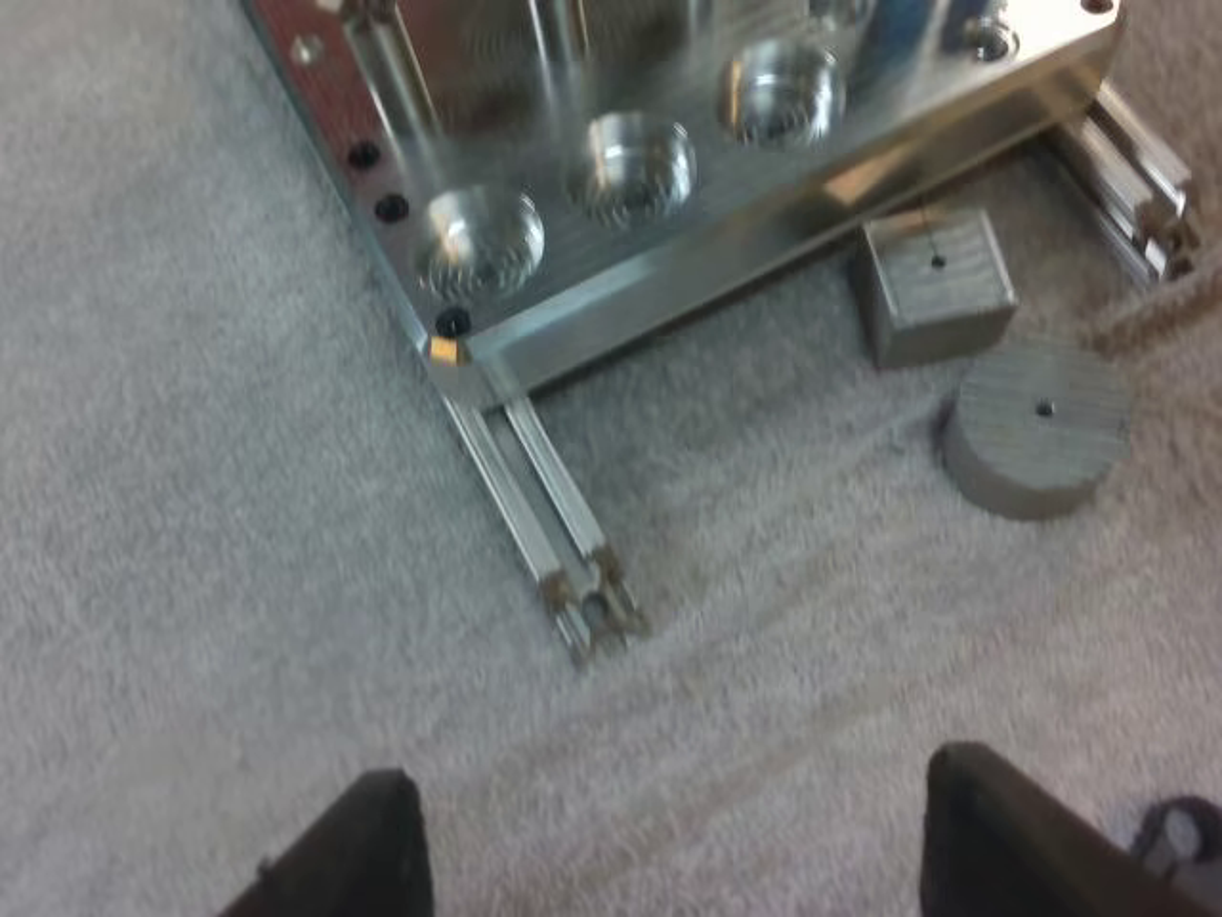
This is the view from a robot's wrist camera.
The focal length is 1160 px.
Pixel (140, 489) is 0.0 centimeters above the tabletop.
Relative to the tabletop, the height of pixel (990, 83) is 5.7 centimeters.
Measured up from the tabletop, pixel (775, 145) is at 5.7 centimeters.
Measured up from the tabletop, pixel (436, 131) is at 5.8 centimeters.
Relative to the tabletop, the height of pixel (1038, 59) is 5.7 centimeters.
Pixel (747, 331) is 0.0 centimeters above the tabletop.
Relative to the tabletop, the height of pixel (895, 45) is 5.8 centimeters.
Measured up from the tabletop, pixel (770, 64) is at 5.7 centimeters.
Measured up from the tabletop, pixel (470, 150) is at 5.7 centimeters.
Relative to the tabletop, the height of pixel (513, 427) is 2.2 centimeters.
